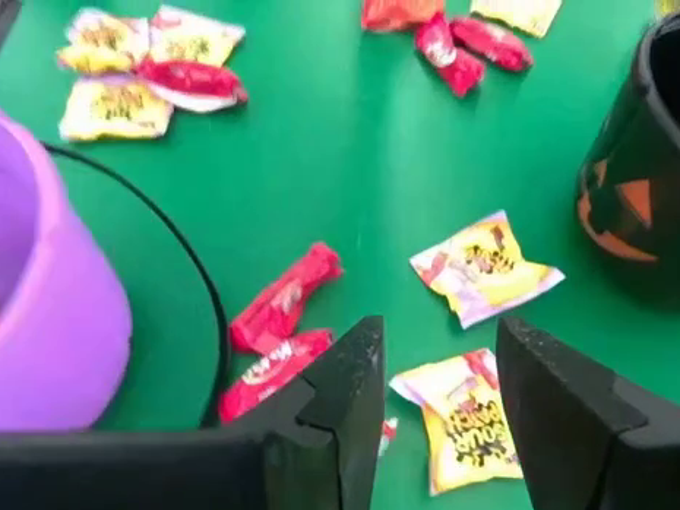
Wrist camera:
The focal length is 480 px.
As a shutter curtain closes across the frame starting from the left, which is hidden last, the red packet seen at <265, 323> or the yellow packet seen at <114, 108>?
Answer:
The red packet.
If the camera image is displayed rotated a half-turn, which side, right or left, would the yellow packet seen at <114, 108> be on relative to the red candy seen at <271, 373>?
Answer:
Right.
